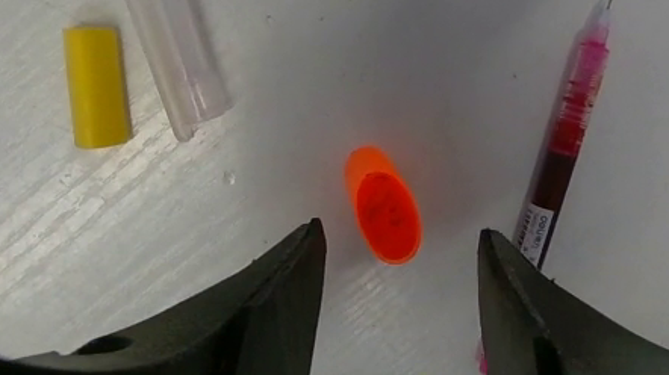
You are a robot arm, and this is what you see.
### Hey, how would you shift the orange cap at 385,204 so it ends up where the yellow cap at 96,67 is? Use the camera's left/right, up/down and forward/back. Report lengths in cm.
left 7.5, then up 3.5, then forward 0.1

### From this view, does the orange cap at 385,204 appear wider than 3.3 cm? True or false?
false

